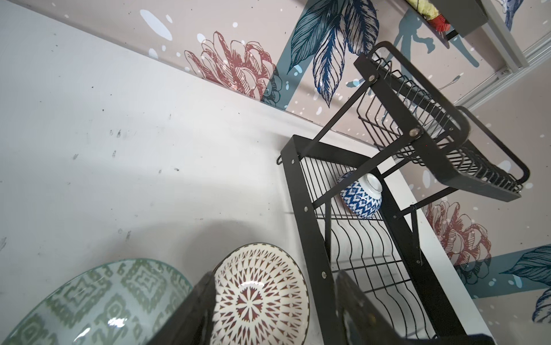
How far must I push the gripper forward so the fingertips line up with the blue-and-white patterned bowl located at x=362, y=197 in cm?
approximately 29.1cm
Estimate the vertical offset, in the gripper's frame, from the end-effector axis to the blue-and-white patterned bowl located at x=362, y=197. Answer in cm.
down 15.6cm
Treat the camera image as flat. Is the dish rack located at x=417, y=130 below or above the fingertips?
above
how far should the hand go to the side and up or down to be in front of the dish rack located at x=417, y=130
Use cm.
right 15.1cm, up 3.0cm
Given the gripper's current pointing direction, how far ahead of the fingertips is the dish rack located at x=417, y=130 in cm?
approximately 13.5cm
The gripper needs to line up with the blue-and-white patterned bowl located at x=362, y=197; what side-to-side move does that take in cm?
right 19.5cm
